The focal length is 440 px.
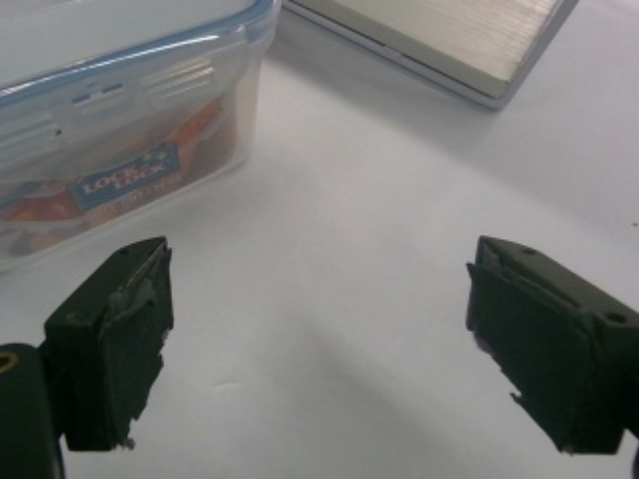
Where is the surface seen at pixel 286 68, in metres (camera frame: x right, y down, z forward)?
(-0.016, -0.082, 0.208)

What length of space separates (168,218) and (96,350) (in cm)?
10.3

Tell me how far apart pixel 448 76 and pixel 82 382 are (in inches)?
8.03

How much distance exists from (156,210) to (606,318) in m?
0.140

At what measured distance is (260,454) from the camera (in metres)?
0.123

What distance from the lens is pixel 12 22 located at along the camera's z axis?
19.8cm

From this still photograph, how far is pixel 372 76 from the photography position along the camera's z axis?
21.4 centimetres

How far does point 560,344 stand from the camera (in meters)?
0.076

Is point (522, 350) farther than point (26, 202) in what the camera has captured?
No

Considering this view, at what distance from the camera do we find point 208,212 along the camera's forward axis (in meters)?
0.162

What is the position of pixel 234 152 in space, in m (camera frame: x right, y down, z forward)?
(-0.034, -0.035, 0.172)

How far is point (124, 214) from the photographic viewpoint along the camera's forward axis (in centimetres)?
15.3

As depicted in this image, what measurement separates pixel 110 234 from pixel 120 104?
0.062 m

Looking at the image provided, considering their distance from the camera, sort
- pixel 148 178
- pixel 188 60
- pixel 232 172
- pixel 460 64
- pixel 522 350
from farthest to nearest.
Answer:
pixel 460 64, pixel 232 172, pixel 148 178, pixel 188 60, pixel 522 350

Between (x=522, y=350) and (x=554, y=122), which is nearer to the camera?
(x=522, y=350)

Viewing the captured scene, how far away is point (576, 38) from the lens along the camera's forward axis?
25.6 centimetres

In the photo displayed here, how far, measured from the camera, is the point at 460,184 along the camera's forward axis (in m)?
0.188

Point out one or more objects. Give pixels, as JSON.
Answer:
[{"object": "clear container", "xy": [60, 128]}]
